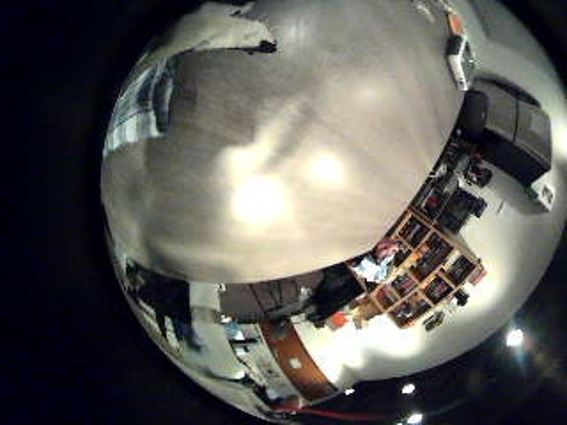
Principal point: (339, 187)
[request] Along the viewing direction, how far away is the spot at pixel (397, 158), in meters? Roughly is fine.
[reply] about 0.28 m
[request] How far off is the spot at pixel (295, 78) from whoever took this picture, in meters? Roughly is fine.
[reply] about 0.11 m
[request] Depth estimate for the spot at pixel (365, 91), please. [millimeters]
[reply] about 161 mm
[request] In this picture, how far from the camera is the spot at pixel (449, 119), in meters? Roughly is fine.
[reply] about 0.34 m
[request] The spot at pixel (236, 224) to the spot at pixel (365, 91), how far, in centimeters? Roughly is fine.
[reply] about 26 cm
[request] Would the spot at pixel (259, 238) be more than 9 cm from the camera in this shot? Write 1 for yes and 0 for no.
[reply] 1
